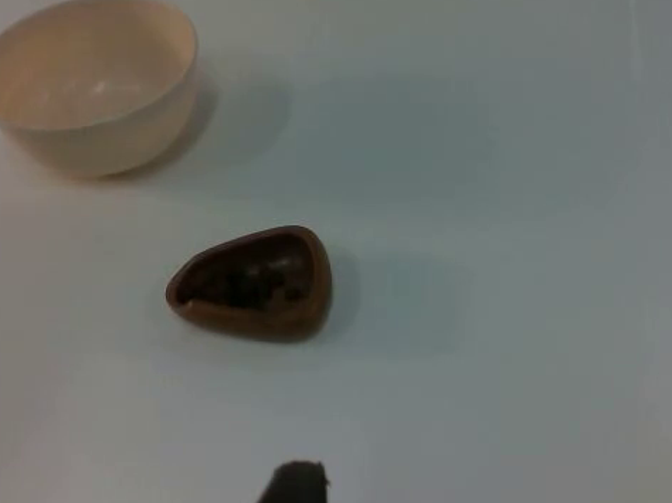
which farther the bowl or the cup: bowl
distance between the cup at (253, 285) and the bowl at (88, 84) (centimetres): 23.5
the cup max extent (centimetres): 9.4
